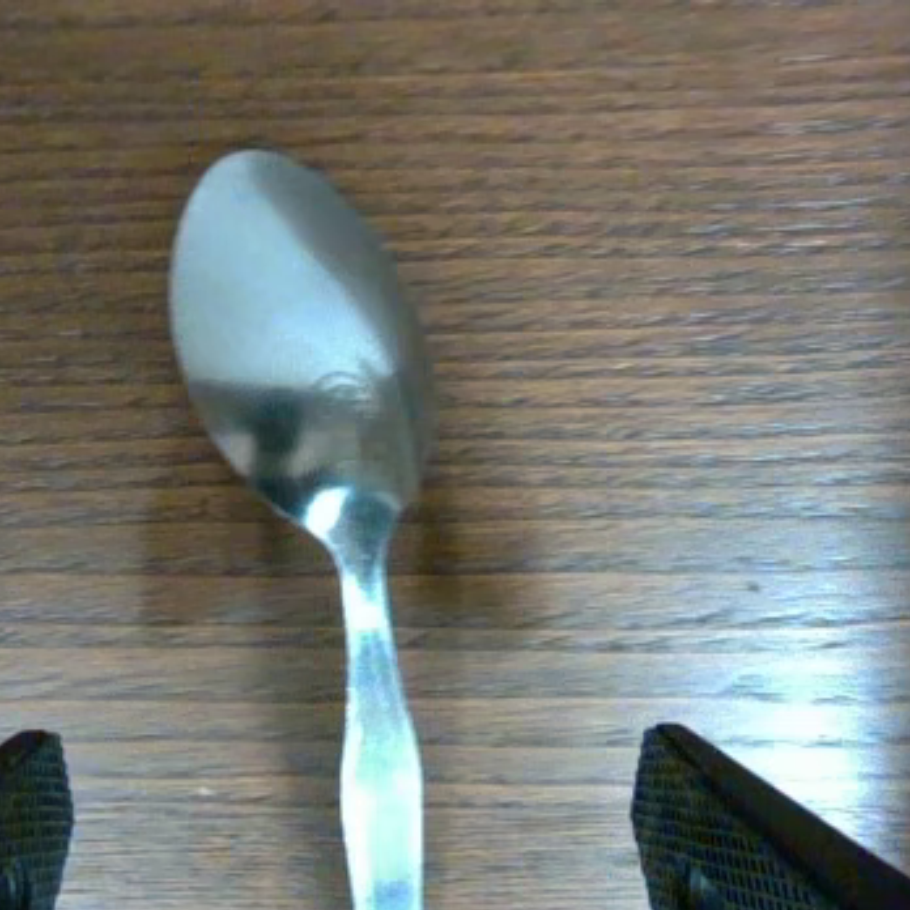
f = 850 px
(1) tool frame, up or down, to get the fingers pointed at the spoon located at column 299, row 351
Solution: up
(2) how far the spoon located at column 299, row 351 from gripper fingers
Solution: 4.7 centimeters
